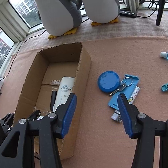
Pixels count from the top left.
the round blue disc at [108, 82] breadth ... 51 millimetres
lens-to-round blue disc at [108, 82] distance ... 223 millimetres
depth reading for the white cap at [163, 54] ... 217 millimetres
